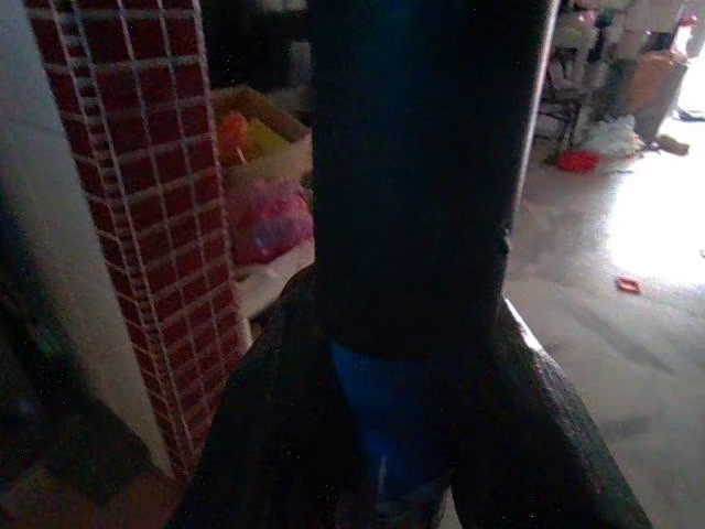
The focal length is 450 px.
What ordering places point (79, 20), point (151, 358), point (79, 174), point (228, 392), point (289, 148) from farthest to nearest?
point (289, 148) → point (151, 358) → point (79, 174) → point (79, 20) → point (228, 392)

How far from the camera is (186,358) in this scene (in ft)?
2.389

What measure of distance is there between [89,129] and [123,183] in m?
0.072

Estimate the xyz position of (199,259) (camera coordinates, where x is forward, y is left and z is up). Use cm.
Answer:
(69.4, 23.3, -0.2)

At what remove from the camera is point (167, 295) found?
2.166 ft

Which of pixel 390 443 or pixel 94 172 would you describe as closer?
pixel 390 443

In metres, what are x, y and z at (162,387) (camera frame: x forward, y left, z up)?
(0.711, 0.298, -0.205)

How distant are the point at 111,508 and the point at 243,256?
1.845 feet

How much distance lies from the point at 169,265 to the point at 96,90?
24.7 centimetres

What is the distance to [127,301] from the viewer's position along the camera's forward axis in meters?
0.646

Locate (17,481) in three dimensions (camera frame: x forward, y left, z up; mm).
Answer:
(868, 640, -428)

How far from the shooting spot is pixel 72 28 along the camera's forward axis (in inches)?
18.28

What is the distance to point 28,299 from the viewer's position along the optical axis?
988 millimetres

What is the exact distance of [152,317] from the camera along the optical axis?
0.648 m

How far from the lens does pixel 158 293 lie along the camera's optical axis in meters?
0.643

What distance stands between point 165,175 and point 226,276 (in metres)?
0.214

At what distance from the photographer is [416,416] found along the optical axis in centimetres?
6.2

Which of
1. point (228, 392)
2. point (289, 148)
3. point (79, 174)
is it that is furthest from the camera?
point (289, 148)

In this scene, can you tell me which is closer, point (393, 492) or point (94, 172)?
point (393, 492)

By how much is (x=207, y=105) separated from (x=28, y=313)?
711 mm

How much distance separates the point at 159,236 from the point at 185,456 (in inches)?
16.75

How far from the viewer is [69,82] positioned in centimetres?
48.7

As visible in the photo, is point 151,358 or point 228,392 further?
point 151,358
